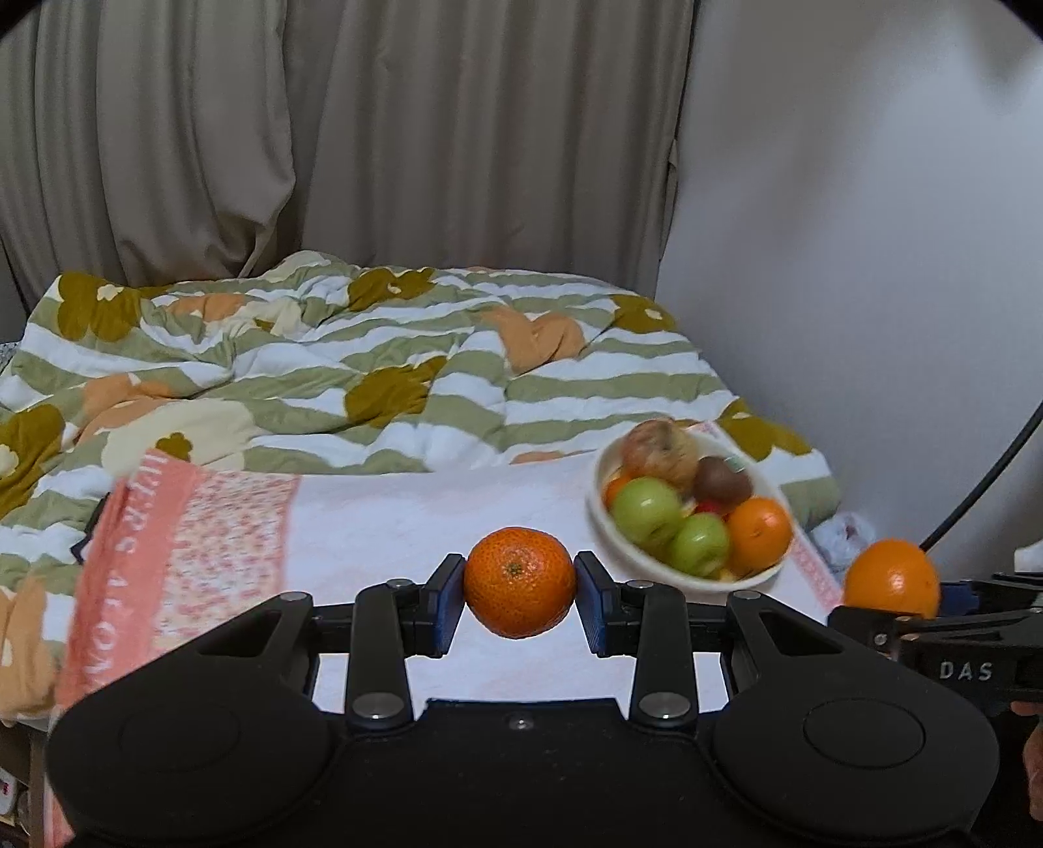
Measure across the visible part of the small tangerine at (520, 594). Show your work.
Real size ≈ 3.3 cm
Opposite edges: (520, 527), (520, 638)
Size in the image = 638 - 527 = 111 px
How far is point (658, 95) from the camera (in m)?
1.111
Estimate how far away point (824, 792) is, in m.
0.038
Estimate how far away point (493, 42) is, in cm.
95.1
